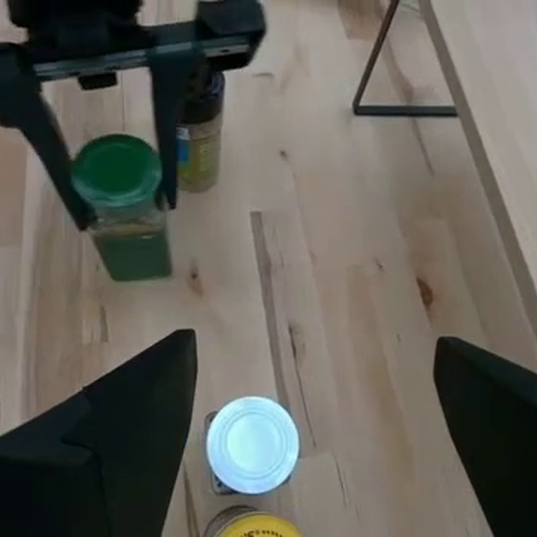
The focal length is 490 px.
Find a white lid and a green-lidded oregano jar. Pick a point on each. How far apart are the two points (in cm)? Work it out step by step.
White lid: at (252, 446), depth ≈ 23.1 cm
Green-lidded oregano jar: at (117, 169), depth ≈ 24.6 cm
Gap across the image ≈ 15.3 cm
Depth gap = 24.6 − 23.1 = 1.5 cm
Total distance = √(gap across the image² + depth gap²) = √(15.3² + 1.5²) = 15.4 cm
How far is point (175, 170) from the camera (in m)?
0.261
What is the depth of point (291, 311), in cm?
37.7
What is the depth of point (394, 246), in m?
0.415
